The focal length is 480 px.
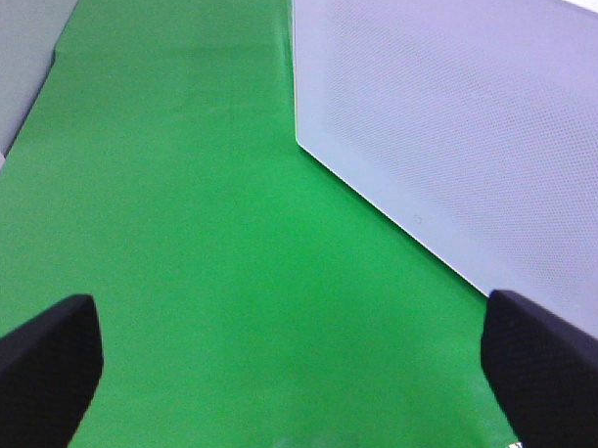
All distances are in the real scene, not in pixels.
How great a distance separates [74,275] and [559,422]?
435mm

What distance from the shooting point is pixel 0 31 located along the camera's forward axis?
559 mm

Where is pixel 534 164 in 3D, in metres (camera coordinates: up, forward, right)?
(0.037, 0.305, 0.147)

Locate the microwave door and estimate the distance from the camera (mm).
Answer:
(452, 125), 342 mm

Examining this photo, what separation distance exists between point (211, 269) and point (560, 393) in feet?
1.237

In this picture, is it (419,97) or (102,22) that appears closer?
(419,97)

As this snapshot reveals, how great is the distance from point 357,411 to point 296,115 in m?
0.295

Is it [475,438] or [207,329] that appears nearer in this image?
[475,438]

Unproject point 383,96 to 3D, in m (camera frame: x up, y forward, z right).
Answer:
(0.102, 0.384, 0.067)

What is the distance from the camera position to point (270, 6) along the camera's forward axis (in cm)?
75.0

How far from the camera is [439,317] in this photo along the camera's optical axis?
0.413m

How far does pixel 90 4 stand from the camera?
30.32 inches

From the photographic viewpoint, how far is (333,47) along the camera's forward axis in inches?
15.86

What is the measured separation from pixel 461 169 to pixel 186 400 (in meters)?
0.270

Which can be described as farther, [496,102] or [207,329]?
[207,329]

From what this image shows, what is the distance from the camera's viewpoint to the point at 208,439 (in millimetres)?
358

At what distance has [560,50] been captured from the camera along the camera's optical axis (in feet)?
0.835

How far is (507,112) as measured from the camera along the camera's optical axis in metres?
0.301
